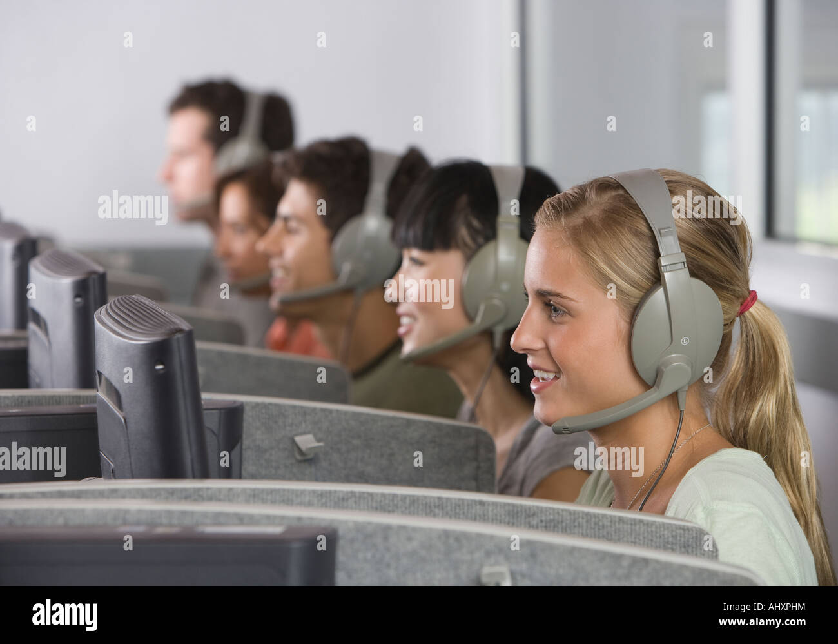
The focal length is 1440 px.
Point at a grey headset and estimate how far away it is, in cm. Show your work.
Position in the image: (662, 314)
Edges: (650, 490), (662, 179)
Span in the image = sqrt((662 - 650)**2 + (490 - 179)**2) = 311 px
Real span ~ 26.5 cm
Depth = focal length * real span / span in the image = 1440 * 26.5 / 311 = 122.7 cm
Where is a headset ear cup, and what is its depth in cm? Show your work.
Position in the image: (661, 330)
Edges: (631, 352), (721, 308)
Span in the image = sqrt((721 - 631)**2 + (352 - 308)**2) = 100 px
Real span ~ 8.5 cm
Depth = focal length * real span / span in the image = 1440 * 8.5 / 100 = 122.4 cm
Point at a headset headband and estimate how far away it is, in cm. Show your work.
Position in the image: (380, 181)
Edges: (373, 214), (385, 151)
Span in the image = sqrt((385 - 373)**2 + (214 - 151)**2) = 64 px
Real span ~ 9.1 cm
Depth = focal length * real span / span in the image = 1440 * 9.1 / 64 = 204.8 cm
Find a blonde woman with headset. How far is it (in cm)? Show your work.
Position in the image: (619, 401)
Edges: (575, 186), (793, 582)
Span in the image = sqrt((793 - 575)**2 + (582 - 186)**2) = 452 px
Real span ~ 39.3 cm
Depth = focal length * real span / span in the image = 1440 * 39.3 / 452 = 125.2 cm
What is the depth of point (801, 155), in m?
2.032
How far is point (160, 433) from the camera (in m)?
1.078
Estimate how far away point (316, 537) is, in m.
0.915
